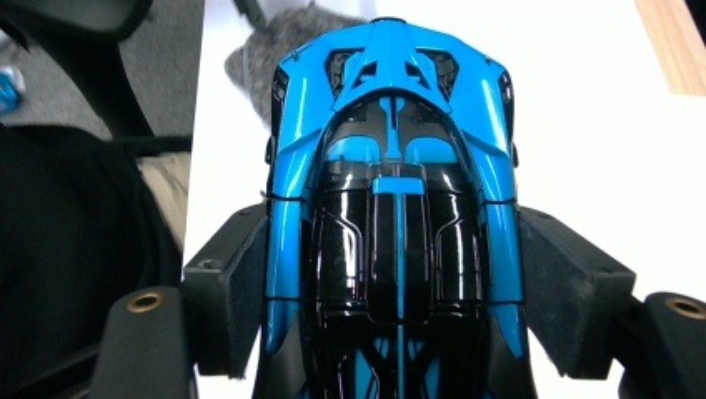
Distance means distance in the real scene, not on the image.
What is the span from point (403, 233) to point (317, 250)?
0.018 meters

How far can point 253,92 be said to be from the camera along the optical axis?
324 millimetres

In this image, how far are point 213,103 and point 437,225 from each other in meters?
0.335

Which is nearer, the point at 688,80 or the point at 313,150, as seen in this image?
the point at 313,150

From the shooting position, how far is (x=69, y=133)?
44.2 centimetres

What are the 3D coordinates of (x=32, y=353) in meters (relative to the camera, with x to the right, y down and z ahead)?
(-0.263, 0.126, 0.295)

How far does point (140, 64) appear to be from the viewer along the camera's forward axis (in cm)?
115.0

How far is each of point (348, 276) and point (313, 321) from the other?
0.012 metres

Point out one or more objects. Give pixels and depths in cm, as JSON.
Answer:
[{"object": "car", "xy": [392, 206], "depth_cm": 7.2}]

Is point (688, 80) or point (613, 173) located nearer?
point (613, 173)

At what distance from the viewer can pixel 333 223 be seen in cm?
7.6

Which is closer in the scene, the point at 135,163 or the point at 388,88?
the point at 388,88

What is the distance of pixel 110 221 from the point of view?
14.91 inches

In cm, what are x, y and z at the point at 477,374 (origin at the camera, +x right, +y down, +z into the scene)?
(2.5, 3.6, 7.3)

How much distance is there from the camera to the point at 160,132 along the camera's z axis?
3.529 feet

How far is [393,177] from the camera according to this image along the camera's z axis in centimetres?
7.5

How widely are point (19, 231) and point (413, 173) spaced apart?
0.373 m

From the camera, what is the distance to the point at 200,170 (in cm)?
33.2
